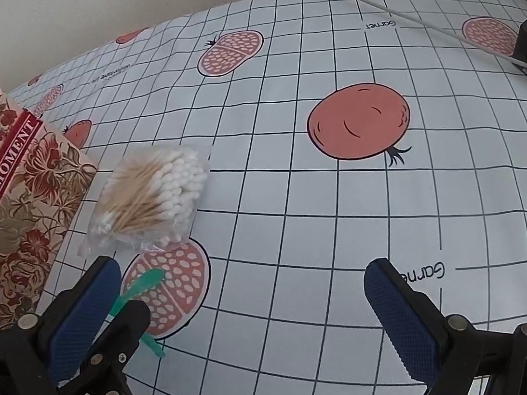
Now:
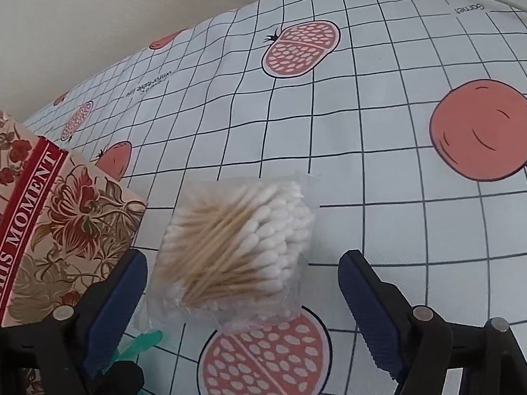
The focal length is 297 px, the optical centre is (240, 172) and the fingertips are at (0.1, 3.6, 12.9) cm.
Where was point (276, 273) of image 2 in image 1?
[170, 206]
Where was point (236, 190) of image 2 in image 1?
[155, 153]
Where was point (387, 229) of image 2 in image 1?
[259, 188]
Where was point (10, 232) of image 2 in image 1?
out of view
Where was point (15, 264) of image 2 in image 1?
out of view
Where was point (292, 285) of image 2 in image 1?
[182, 218]
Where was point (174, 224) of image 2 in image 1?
[112, 177]
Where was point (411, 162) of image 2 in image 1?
[287, 142]
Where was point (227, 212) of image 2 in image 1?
[146, 168]
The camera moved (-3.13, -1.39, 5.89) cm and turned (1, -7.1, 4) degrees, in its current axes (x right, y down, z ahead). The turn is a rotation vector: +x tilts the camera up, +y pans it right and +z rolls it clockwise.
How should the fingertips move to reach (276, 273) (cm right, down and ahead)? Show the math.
Match in image 1: (170, 206)
Lens distortion: small
Without the rotation = (170, 206) rotated by (-1, 7.1, -4) degrees = (210, 214)
Disparity in x = 210 − 276 = -66 px
Pixels from centre = 210 − 240 = -30 px
Depth = (focal length × move right − pixels from centre × move ahead) ÷ disparity = (297 × (-3.13) − (-30) × 5.89) ÷ (-66) = (-929.61 − (-176.7)) ÷ (-66) = -752.91 ÷ (-66) = 11.4 cm
Right of the camera ≈ 1.5 cm
Down from the camera ≈ 4.1 cm
Offset = (right, down, depth) − fingertips = (1.5, 4.1, 11.4) − (0.1, 3.6, 12.9) = (1.4, 0.5, -1.5) cm
Between the fingers? yes
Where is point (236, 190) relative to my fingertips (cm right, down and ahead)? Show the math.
Match in image 1: (155, 153)
Lens distortion: too large to triangulate
Depth by eye ≈ 13.6 cm
Right of the camera = (x − centre x) × depth ÷ focal length = (236 − 240) × 13.6 ÷ 297 = -0.2 cm
Down from the camera = (y − centre y) × depth ÷ focal length = (190 − 172) × 13.6 ÷ 297 = 0.8 cm
Offset = (right, down, depth) − fingertips = (-0.2, 0.8, 13.6) − (0.1, 3.6, 12.9) = (-0.3, -2.8, 0.7) cm
Between the fingers? no
